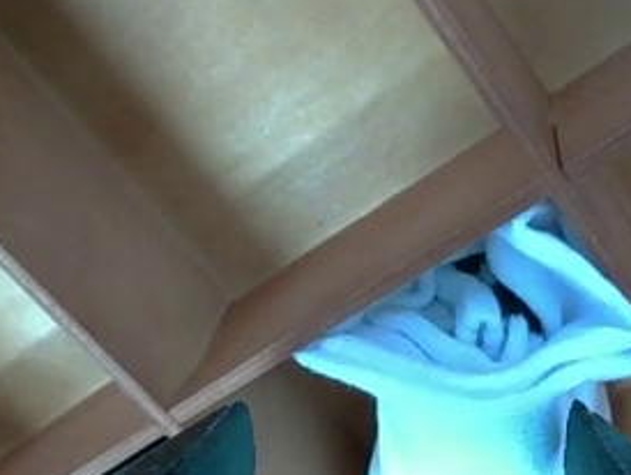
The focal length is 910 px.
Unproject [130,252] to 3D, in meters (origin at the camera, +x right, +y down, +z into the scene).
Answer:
(-0.037, 0.003, 0.188)

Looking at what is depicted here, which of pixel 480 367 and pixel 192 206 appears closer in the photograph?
pixel 480 367

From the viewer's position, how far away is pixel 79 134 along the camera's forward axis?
198 millimetres

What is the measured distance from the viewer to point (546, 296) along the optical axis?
0.495 ft

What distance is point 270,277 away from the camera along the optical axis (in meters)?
0.21

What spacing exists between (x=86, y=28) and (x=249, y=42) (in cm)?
3.3

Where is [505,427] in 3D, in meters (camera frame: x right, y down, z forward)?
(0.033, 0.033, 0.151)

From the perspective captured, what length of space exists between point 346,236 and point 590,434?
3.19 inches

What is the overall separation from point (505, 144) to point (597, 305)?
38mm

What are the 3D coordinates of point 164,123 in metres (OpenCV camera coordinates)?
(-0.031, -0.023, 0.196)

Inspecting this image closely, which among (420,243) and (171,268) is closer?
(420,243)

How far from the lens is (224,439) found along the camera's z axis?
0.13 m

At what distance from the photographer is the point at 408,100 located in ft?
0.60

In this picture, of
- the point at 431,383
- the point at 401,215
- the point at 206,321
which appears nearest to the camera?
the point at 431,383

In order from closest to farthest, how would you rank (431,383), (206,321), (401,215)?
(431,383)
(401,215)
(206,321)

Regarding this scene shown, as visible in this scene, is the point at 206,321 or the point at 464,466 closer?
the point at 464,466

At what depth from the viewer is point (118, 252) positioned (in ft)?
0.61

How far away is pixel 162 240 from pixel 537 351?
8.8 cm

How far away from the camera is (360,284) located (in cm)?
15.8

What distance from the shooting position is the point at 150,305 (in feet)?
0.60

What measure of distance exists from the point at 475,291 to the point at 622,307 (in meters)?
0.03

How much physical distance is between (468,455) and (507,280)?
3.2 centimetres

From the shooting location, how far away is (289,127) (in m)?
0.19
